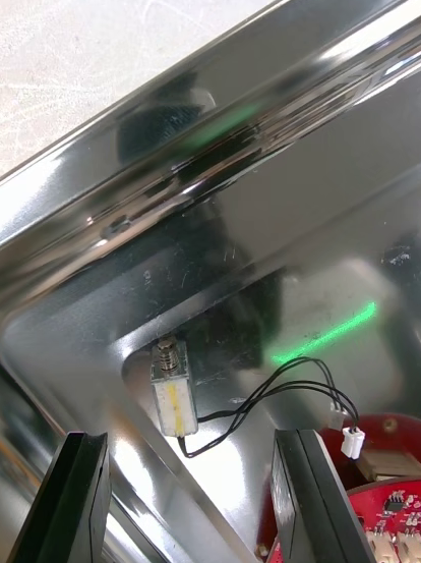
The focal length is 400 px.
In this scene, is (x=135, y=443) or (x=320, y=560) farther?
(x=135, y=443)

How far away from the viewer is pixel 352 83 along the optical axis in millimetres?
99

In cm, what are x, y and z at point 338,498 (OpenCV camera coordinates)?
(2.5, 4.3, 8.3)

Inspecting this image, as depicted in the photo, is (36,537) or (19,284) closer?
(36,537)

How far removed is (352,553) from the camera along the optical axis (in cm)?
7.1

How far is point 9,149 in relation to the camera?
10.4 centimetres

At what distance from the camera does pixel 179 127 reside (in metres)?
0.075

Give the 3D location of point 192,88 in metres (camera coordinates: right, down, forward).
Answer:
(-0.003, -0.037, 0.073)

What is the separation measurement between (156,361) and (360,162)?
8.4 cm

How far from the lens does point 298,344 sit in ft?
0.426

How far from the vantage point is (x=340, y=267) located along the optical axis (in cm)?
12.2

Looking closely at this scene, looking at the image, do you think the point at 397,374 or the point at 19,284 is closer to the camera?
the point at 19,284

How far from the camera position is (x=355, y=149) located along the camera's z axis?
0.111 m

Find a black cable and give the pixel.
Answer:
[267, 393]

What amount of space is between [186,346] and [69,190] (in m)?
0.065

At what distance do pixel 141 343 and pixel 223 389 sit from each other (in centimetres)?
3.1

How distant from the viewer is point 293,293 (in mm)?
124
